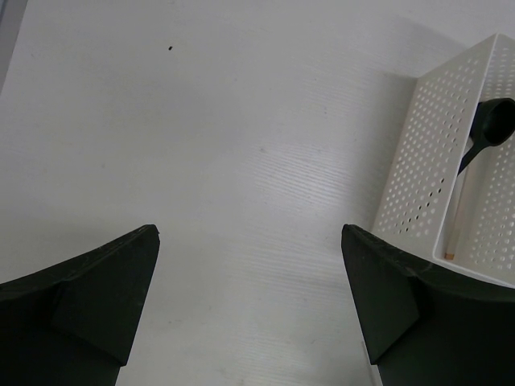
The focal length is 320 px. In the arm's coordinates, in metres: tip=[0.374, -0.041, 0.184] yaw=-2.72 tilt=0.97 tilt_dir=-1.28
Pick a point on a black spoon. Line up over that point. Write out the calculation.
Black spoon: at (492, 121)
Where the gripper would land: (224, 225)
Offset right in the image ≈ 0.271 m
Offset up in the image ≈ 0.104 m
Image right, in the arm's axes = (cos(yaw), sin(yaw)) = (cos(-2.72), sin(-2.72)) = (-0.912, -0.409)
Image up, in the arm's axes = (-sin(yaw), cos(yaw)) = (0.409, -0.912)
Move = offset right × image right + offset up × image up = 0.271 × (-0.912, -0.409) + 0.104 × (0.409, -0.912) = (-0.205, -0.206) m
Target = tip + move = (0.374, -0.041) + (-0.205, -0.206) = (0.169, -0.247) m
Length of the move = √((-0.205)² + (-0.206)²) = 0.291 m
Lined up before moving (within 0.02 m)? 0.291 ≥ 0.02, so no
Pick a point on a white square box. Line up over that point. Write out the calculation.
White square box: at (418, 161)
Where the gripper would land: (224, 225)
Offset right in the image ≈ 0.184 m
Offset up in the image ≈ 0.060 m
Image right, in the arm's axes = (cos(yaw), sin(yaw)) = (cos(-2.72), sin(-2.72)) = (-0.912, -0.409)
Image up, in the arm's axes = (-sin(yaw), cos(yaw)) = (0.409, -0.912)
Move = offset right × image right + offset up × image up = 0.184 × (-0.912, -0.409) + 0.060 × (0.409, -0.912) = (-0.143, -0.130) m
Target = tip + move = (0.374, -0.041) + (-0.143, -0.130) = (0.231, -0.171) m
Length of the move = √((-0.143)² + (-0.130)²) = 0.193 m
Lined up before moving (within 0.02 m)? 0.193 ≥ 0.02, so no
